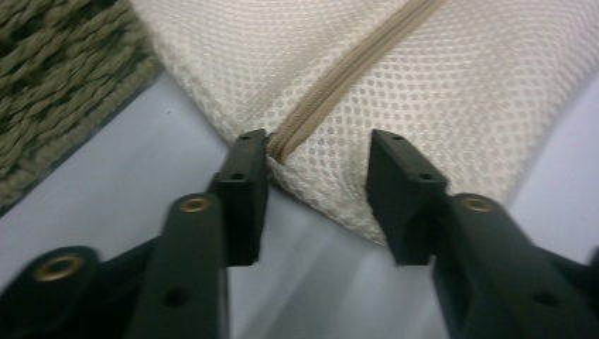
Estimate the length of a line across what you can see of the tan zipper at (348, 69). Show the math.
Actual size: about 1.0 cm
Endpoints: (339, 60), (358, 79)
Size in pixels = sqrt((358 - 339)^2 + (79 - 60)^2) = 27 px
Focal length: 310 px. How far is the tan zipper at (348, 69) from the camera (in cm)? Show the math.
Depth = focal length * actual size / size in pixels = 310 * 1.0 / 27 = 11.5 cm
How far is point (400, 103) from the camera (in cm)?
10.8
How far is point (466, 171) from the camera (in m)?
0.100
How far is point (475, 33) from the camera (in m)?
0.119
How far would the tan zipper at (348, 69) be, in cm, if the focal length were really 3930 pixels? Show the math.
Depth = focal length * actual size / size in pixels = 3930 * 1.0 / 27 = 145.6 cm
